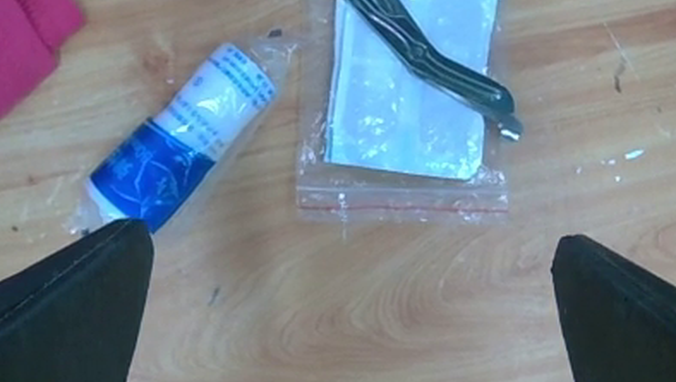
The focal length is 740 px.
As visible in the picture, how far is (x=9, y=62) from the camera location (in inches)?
11.53

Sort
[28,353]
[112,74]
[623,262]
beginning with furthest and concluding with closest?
1. [112,74]
2. [623,262]
3. [28,353]

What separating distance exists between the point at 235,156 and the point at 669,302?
231 mm

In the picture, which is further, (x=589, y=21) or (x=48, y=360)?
(x=589, y=21)

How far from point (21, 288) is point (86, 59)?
222 millimetres

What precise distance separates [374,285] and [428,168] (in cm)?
5.5

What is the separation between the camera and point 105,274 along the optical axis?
12.7 centimetres

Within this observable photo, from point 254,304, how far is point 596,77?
179 mm

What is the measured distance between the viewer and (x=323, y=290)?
0.32 meters

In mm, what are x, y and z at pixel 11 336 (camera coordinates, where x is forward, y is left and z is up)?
(93, 40, -18)

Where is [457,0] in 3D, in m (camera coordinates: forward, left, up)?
(0.316, -0.052, 0.083)

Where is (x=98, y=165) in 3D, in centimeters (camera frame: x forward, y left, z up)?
(31.0, 10.0, 1.1)

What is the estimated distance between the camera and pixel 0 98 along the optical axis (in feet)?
0.97

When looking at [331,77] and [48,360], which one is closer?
[48,360]

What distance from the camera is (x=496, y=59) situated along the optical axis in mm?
321

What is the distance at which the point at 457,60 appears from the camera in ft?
1.04

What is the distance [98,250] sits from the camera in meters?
0.13

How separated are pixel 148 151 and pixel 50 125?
0.189 ft

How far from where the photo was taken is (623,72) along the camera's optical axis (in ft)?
1.07

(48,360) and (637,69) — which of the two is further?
(637,69)

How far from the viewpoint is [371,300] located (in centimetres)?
31.8

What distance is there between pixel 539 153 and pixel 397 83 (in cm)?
7.1

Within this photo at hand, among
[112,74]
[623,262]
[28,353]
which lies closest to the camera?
[28,353]
